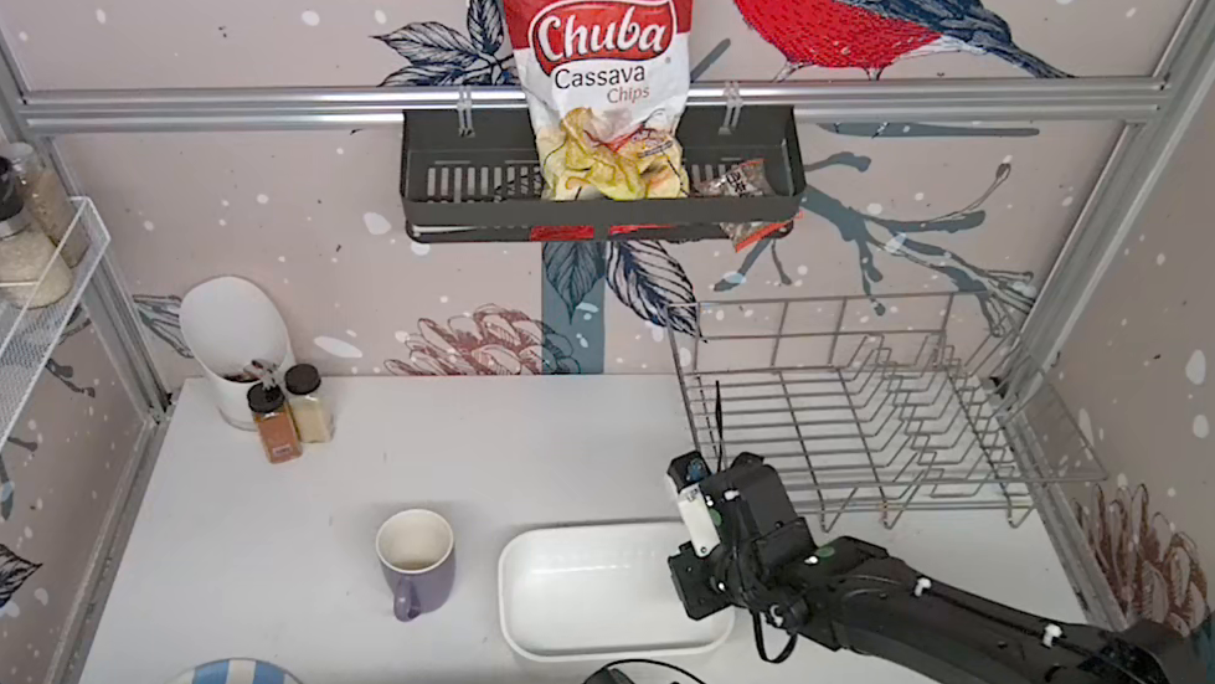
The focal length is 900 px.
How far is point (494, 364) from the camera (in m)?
1.263
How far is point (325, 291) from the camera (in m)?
1.161
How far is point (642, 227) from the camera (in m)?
0.907
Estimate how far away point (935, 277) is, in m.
1.184
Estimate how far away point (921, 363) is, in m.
1.206
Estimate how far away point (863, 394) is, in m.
1.180
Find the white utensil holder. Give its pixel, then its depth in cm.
(241, 333), 112.9 cm
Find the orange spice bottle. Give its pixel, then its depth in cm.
(282, 438), 113.0 cm
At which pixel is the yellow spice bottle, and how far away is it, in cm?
(315, 420), 114.7 cm
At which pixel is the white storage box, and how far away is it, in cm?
(569, 590), 103.4 cm
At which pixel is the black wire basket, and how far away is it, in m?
(464, 180), 0.952 m
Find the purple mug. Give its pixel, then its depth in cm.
(415, 546), 98.8 cm
